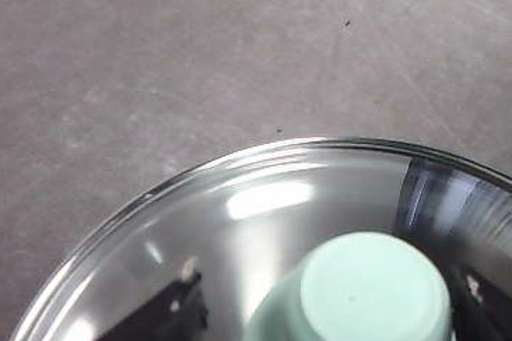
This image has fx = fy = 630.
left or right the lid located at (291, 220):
left
